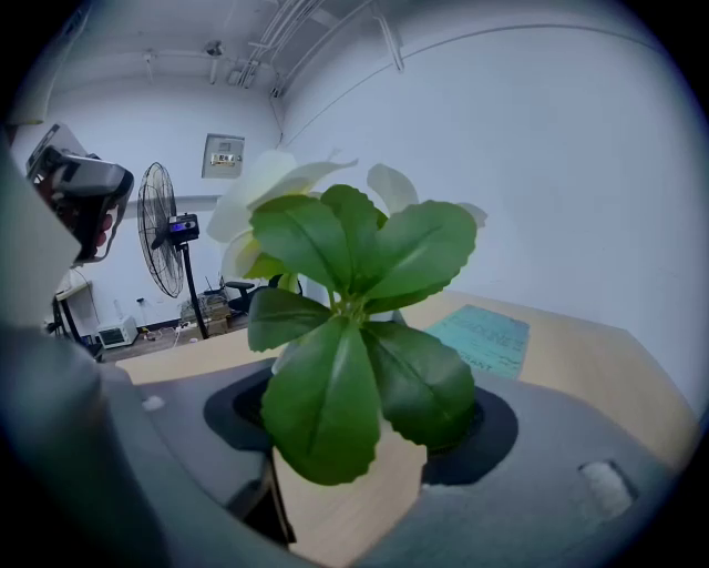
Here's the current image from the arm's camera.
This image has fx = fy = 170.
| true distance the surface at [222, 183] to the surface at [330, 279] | 217.2 cm |
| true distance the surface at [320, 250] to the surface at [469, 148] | 79.6 cm |
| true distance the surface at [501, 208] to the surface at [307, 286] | 153.9 cm |
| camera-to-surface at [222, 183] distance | 137.1 cm |
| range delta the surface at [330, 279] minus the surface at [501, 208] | -37.3 cm |
